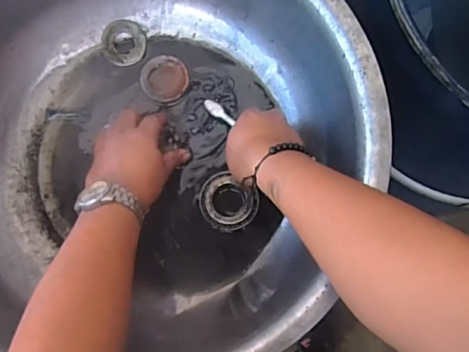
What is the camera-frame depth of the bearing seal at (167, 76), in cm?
60.5
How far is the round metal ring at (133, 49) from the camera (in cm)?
60.5
